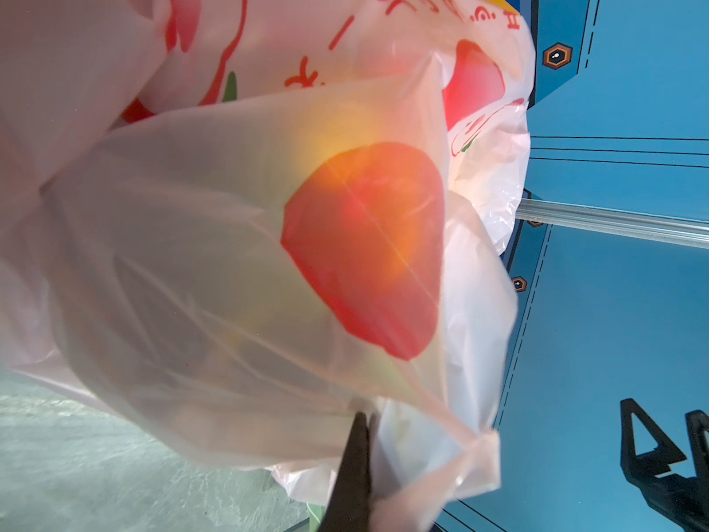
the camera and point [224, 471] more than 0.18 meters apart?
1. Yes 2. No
1
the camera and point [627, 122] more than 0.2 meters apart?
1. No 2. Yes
2
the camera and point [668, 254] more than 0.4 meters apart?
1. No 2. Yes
2
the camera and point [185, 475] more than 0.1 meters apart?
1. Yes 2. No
1
